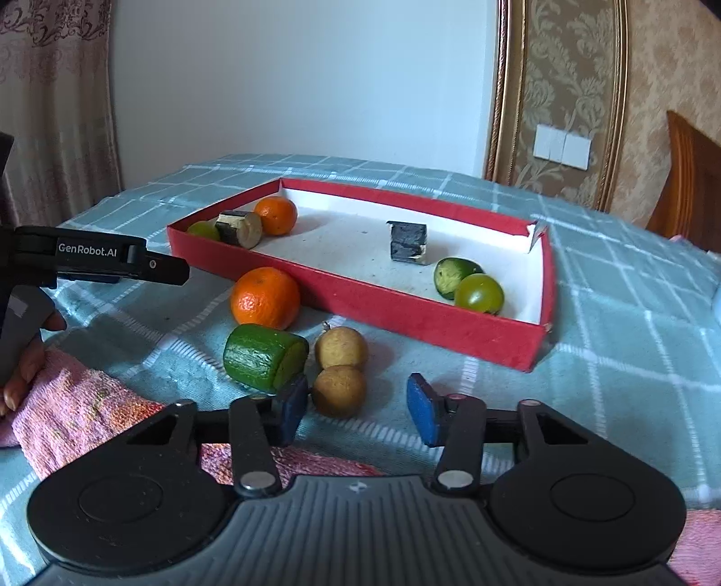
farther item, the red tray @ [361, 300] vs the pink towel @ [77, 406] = The red tray.
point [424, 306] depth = 18.7cm.
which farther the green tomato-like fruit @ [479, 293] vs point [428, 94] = Point [428, 94].
